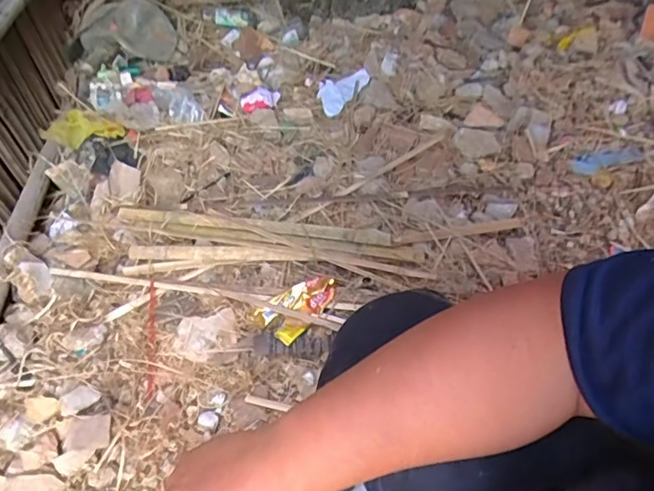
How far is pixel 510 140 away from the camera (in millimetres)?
1169

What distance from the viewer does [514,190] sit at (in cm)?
107.7

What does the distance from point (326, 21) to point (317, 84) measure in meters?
0.365

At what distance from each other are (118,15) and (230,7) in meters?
0.330

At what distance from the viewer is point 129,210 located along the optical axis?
1.068 m

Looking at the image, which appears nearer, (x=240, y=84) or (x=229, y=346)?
(x=229, y=346)

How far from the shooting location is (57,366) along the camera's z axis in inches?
32.95

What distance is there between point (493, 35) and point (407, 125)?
0.520 m

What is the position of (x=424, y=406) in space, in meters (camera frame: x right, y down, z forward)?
(0.062, 0.103, 0.328)

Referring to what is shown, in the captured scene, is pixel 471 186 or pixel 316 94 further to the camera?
pixel 316 94

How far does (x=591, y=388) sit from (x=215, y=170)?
0.991 m

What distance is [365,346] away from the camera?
1.499ft

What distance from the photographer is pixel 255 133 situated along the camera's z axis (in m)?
1.226

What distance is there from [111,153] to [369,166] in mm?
617

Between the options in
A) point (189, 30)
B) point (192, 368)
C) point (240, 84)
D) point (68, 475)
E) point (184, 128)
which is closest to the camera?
point (68, 475)

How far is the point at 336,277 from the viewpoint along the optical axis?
38.91 inches

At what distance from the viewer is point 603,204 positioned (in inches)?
42.22

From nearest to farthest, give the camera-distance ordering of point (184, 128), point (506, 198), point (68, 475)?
point (68, 475) < point (506, 198) < point (184, 128)

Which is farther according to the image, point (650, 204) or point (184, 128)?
point (184, 128)

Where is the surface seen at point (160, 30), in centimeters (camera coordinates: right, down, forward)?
(-50.6, -65.2, 154.1)

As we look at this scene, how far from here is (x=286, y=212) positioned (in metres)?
1.039

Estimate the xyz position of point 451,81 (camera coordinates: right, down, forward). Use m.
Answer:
(0.321, -0.422, 1.322)

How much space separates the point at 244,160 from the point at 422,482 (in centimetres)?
93.0
